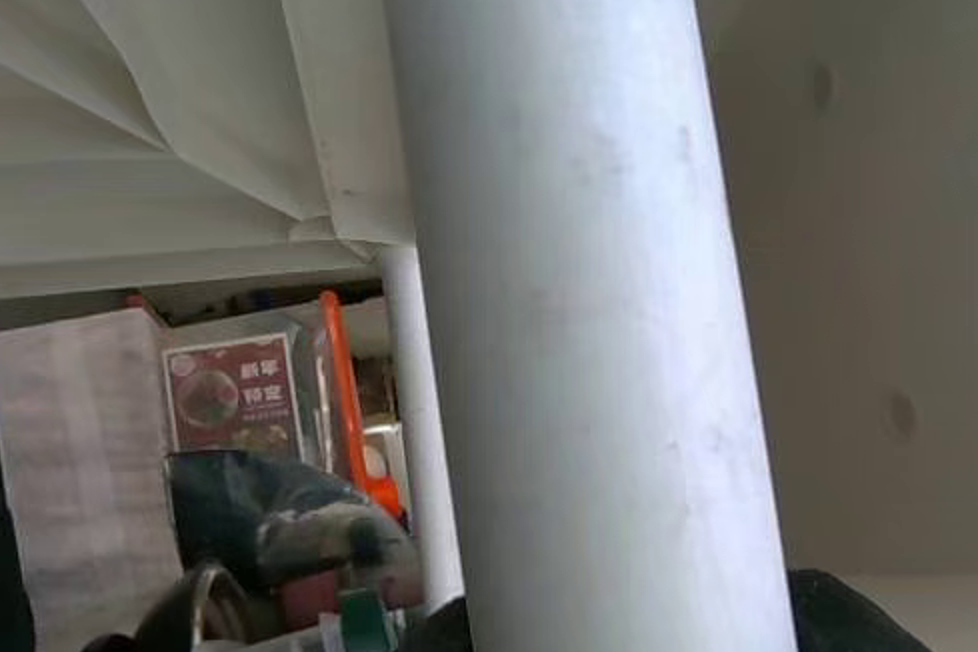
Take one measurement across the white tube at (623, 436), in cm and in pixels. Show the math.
Actual size ≈ 2.9 cm
Edges: (448, 461), (759, 417)
Size in the image = sqrt((759 - 448)^2 + (461 - 417)^2) = 314 px
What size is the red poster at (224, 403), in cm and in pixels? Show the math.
Actual size ≈ 15.6 cm
Edges: (173, 410), (294, 395)
Size in the image = sqrt((294 - 173)^2 + (410 - 395)^2) = 122 px
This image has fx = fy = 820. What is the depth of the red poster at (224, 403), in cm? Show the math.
Distance from the camera = focal length * actual size / size in the image = 820 * 15.6 / 122 = 104.9 cm
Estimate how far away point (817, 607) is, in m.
0.078
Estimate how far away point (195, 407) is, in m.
1.085
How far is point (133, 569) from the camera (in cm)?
103.8
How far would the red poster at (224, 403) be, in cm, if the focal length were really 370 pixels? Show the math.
Distance from the camera = focal length * actual size / size in the image = 370 * 15.6 / 122 = 47.3 cm
